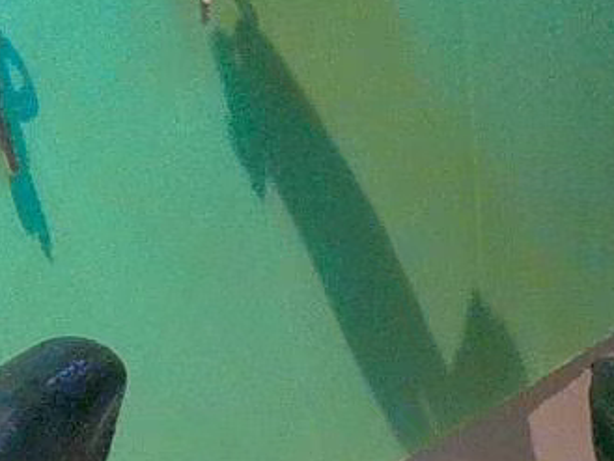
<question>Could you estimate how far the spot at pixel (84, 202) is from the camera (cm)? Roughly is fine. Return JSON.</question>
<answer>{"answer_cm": 27}</answer>
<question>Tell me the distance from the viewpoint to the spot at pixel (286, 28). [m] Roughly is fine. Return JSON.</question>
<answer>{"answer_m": 0.31}</answer>
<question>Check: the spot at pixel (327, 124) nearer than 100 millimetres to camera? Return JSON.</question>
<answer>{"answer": false}</answer>
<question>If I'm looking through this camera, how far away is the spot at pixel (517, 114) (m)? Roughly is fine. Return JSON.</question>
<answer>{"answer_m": 0.40}</answer>
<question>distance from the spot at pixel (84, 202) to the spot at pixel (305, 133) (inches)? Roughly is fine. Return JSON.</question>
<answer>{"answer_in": 4}</answer>
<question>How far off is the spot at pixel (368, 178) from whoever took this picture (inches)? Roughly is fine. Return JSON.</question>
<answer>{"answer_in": 14}</answer>
